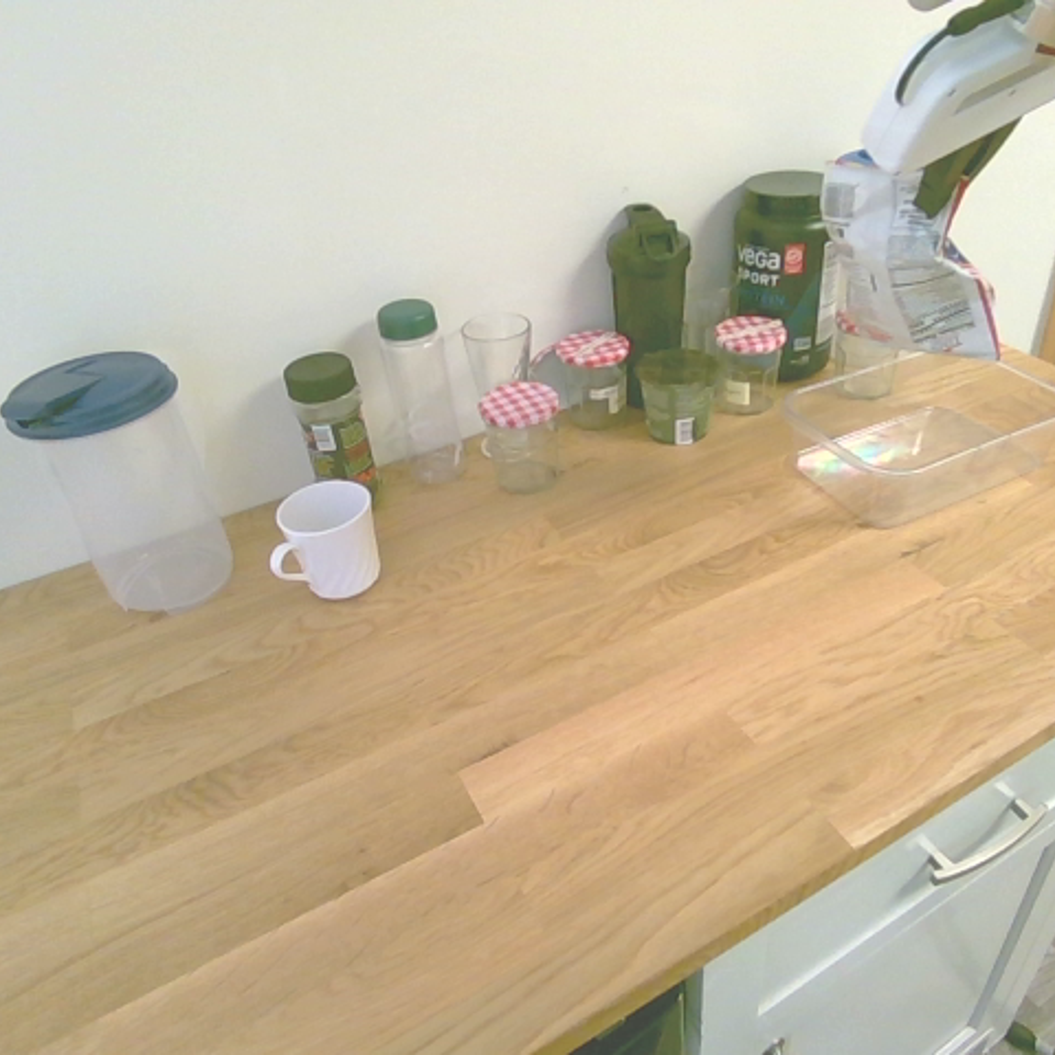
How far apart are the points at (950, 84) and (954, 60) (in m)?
0.01
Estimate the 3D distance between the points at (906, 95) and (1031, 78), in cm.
9.1
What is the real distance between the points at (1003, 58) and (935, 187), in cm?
14.5
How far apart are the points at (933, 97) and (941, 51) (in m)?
0.02
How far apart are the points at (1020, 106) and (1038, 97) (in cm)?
1.4
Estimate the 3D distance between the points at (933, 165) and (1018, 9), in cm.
14.4
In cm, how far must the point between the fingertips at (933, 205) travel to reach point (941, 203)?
2.6
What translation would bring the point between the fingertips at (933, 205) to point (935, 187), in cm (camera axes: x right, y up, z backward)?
-1.0, 0.2, 2.8
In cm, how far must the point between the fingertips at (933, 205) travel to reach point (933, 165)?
4.4
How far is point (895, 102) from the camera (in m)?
0.47
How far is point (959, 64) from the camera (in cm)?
44.7
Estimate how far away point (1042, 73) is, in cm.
49.3
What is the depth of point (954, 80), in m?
0.45
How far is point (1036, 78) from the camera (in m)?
0.49
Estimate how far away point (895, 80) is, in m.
0.47
